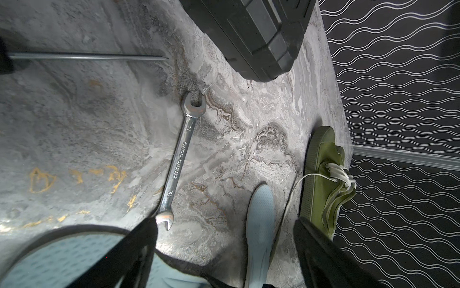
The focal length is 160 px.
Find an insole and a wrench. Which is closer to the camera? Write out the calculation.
Insole: at (62, 259), depth ≈ 12.8 cm
Wrench: at (180, 154), depth ≈ 18.4 cm
Comparison: 12.8 < 18.4
Closer: insole
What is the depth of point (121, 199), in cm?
15.0
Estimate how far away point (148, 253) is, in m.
0.09
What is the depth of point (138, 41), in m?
0.15
